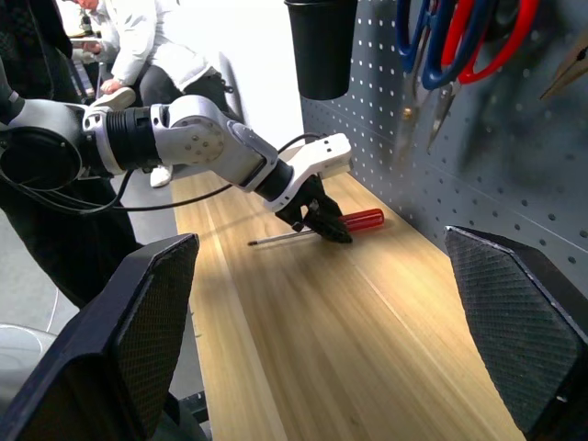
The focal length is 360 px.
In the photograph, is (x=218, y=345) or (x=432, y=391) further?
(x=218, y=345)

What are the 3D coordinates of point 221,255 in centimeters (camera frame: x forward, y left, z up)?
(48.0, 8.9, -4.9)

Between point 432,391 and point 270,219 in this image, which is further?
point 270,219

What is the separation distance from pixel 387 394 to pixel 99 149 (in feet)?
1.08

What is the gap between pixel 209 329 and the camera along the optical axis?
0.38 meters

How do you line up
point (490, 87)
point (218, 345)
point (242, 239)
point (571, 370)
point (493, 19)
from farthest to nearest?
point (242, 239), point (218, 345), point (490, 87), point (493, 19), point (571, 370)

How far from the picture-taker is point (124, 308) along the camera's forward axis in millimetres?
63

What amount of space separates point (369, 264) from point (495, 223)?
0.14m

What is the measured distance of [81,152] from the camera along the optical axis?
0.32 m

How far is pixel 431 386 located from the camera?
0.29 m

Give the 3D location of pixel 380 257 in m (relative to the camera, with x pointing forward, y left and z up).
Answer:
(0.432, -0.110, -0.046)

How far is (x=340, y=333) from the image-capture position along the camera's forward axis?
0.35m

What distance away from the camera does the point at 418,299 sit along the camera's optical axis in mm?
371

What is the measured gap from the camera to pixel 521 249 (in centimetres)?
7.5

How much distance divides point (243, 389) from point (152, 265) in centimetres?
27.7

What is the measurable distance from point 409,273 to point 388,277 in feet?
0.08

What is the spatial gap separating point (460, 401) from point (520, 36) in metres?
0.26

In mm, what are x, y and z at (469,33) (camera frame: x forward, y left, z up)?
(243, -122, 126)

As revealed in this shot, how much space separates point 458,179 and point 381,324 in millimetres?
172

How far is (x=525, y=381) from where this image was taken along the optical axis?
0.07 m

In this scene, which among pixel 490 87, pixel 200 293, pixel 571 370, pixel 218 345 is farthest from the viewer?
pixel 200 293

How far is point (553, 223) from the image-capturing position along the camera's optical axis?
0.945ft

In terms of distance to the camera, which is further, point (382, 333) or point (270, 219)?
point (270, 219)
